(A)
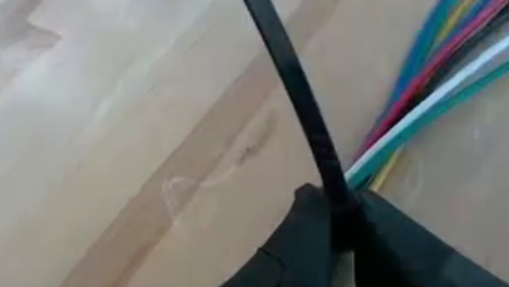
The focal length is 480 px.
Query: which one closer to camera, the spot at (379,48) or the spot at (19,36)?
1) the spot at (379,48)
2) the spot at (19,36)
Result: 1
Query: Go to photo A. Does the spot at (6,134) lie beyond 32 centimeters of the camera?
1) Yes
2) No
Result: 2
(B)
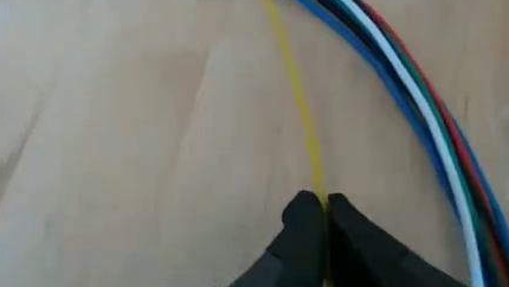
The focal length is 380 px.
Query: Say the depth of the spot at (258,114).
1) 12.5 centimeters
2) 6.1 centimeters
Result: 1
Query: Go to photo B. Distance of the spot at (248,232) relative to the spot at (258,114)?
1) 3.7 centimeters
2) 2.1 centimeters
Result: 1
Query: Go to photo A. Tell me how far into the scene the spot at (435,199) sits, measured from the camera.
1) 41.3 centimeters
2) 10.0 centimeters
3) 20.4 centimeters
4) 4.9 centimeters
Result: 2
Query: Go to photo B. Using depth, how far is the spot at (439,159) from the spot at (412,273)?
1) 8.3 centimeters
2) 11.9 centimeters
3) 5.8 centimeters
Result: 3
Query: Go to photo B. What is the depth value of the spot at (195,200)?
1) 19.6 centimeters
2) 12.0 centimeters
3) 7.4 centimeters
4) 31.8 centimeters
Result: 2
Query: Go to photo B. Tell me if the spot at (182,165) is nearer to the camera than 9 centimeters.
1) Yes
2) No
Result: 2
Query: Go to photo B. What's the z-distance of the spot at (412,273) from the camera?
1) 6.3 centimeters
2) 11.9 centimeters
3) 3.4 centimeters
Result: 1
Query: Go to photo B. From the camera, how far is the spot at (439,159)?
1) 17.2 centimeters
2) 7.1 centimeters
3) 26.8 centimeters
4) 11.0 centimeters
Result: 4
